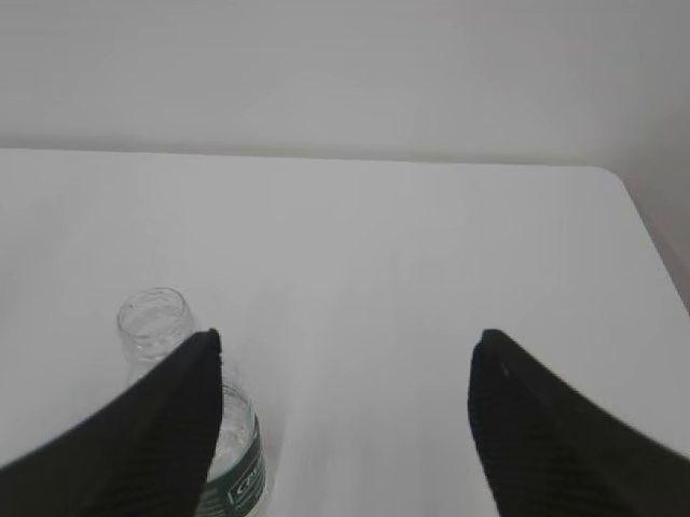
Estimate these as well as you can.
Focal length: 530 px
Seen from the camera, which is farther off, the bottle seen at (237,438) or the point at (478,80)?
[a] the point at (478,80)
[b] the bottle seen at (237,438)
[a]
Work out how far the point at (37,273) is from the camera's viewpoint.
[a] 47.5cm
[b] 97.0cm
[a]
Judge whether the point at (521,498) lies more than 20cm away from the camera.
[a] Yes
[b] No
[b]
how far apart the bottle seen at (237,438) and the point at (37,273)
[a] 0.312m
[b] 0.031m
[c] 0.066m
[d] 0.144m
[a]
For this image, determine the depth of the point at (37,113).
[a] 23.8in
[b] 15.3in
[a]
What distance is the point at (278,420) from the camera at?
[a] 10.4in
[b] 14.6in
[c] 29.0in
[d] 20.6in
[b]
